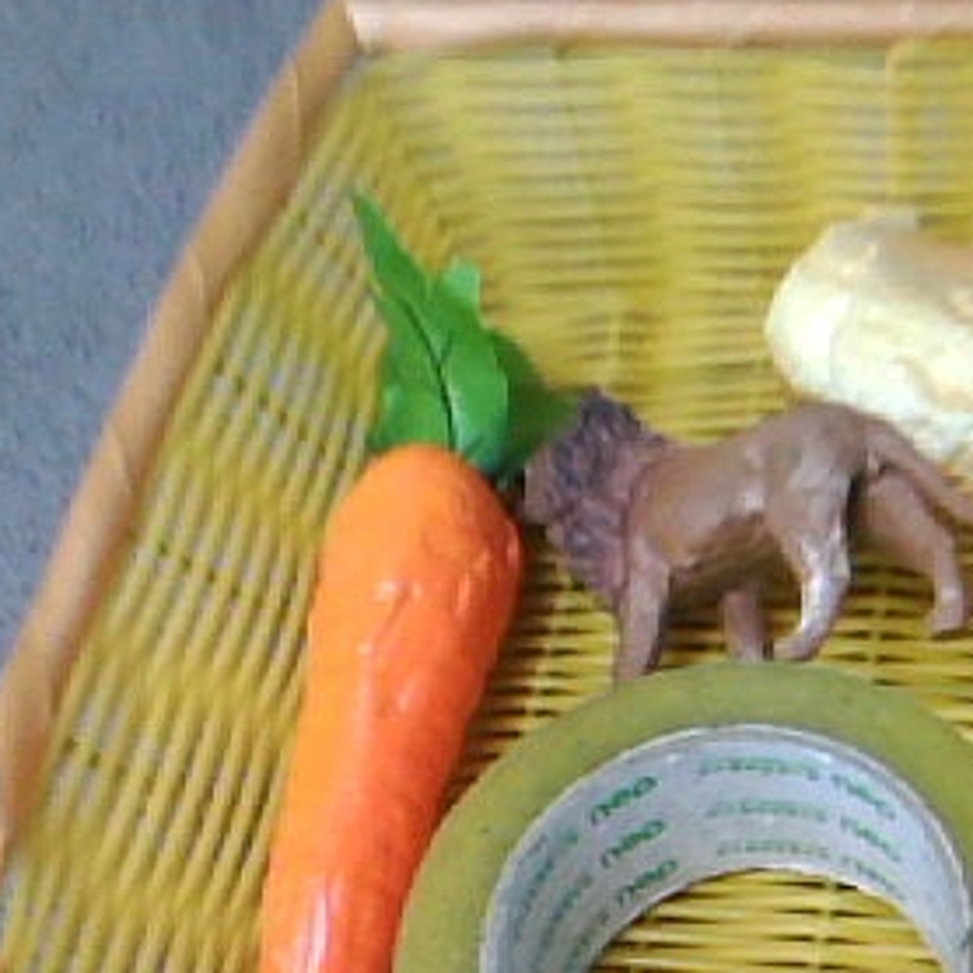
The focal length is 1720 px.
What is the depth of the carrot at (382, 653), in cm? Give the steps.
Physical size: about 3.6 cm
Edge pixels: (307, 643), (488, 668)
Apparent size = sqrt((488 - 307)^2 + (668 - 643)^2) = 183 px
Depth = focal length * physical size / apparent size = 1720 * 3.6 / 183 = 33.8 cm
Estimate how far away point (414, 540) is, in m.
0.347
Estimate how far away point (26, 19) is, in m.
0.541
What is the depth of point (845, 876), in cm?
34.0
